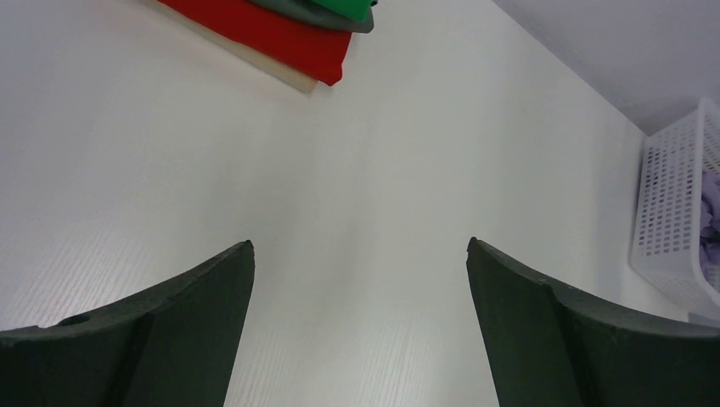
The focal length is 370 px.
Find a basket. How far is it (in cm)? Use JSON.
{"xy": [683, 146], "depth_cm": 59.8}
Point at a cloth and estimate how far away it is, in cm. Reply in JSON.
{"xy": [308, 47], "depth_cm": 32.4}
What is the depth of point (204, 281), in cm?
10.1
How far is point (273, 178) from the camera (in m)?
0.339
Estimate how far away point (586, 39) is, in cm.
57.3
